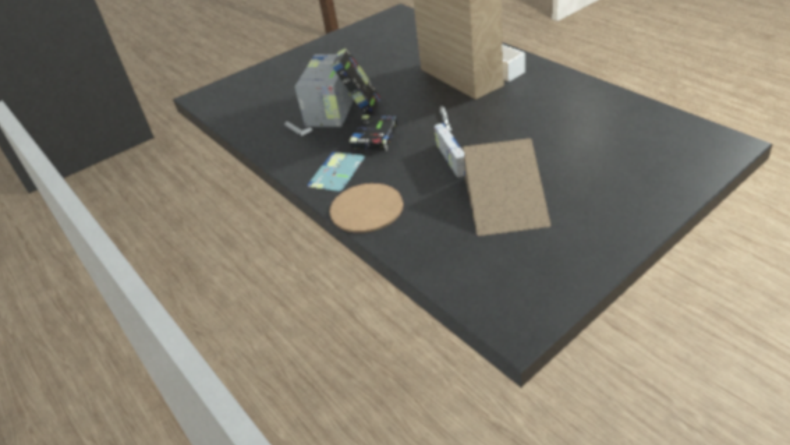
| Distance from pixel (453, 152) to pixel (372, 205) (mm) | 137 |
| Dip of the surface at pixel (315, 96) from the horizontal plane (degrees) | 90 |
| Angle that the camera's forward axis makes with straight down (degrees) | 49 |
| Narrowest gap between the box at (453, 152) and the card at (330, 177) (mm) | 113 |
